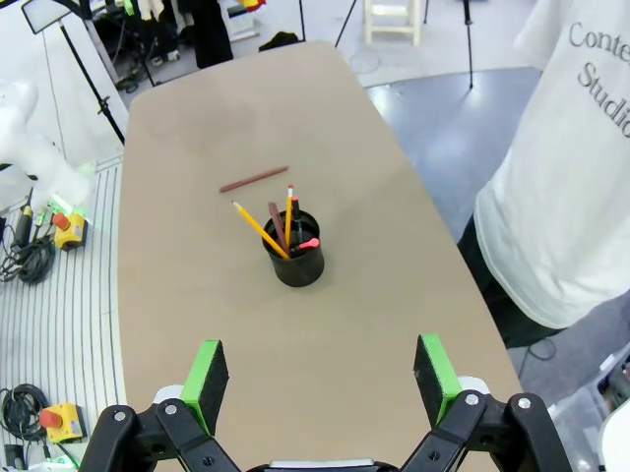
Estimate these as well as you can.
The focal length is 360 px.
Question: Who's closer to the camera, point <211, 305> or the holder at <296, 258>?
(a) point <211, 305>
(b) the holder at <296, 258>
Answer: b

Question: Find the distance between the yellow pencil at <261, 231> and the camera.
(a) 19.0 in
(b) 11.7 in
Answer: a

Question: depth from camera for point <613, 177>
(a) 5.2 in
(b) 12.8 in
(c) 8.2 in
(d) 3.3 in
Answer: b

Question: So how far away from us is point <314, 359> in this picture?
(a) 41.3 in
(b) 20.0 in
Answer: b

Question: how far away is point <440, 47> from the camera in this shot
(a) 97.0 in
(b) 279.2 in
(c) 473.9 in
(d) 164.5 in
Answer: a

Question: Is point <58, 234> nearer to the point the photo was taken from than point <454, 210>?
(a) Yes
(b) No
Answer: a

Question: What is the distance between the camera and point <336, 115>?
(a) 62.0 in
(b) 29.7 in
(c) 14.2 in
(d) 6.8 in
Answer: b

